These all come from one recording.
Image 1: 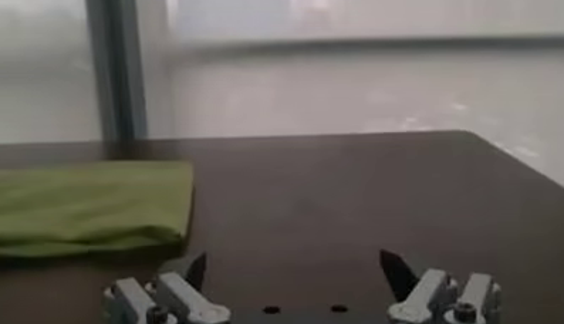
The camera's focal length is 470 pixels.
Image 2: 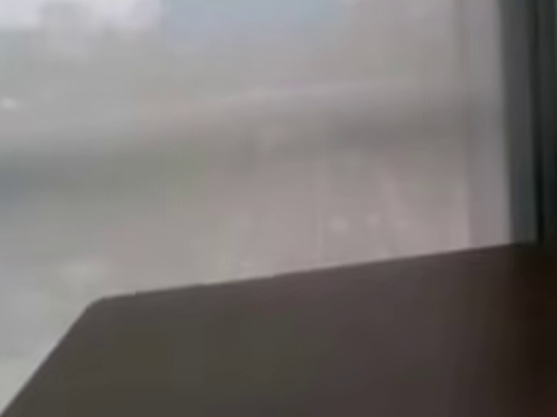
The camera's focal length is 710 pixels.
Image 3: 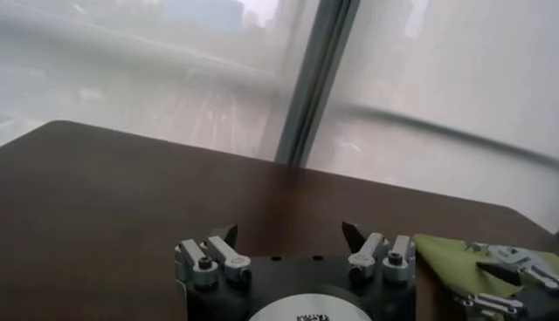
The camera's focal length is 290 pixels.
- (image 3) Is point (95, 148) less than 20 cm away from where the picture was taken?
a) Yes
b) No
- b
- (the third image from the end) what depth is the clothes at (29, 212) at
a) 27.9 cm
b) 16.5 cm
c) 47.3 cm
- c
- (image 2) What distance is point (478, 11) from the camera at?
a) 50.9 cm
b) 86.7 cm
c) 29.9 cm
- b
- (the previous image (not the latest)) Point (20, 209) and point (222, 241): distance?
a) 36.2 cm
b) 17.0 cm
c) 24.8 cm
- c
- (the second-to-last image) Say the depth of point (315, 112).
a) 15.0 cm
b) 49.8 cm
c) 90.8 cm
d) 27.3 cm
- c
